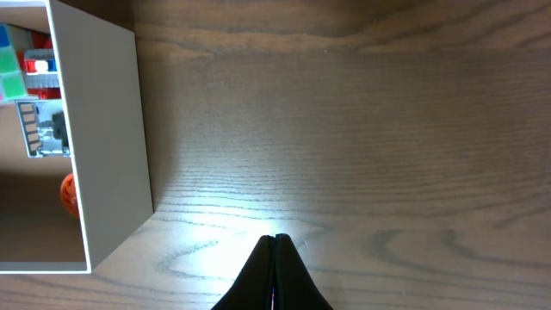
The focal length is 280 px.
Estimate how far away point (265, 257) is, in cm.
7.8
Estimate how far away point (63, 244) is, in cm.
24.3
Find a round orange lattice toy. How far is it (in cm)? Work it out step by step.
Position in the image: (70, 201)
Edge pixels: (65, 177), (71, 214)
Span in pixels = sqrt((71 - 65)**2 + (214 - 177)**2) = 37 px
Physical span ~ 4.0 cm
Depth = focal length * physical span / span in pixels = 280 * 4.0 / 37 = 30.3 cm
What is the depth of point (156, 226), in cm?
30.4
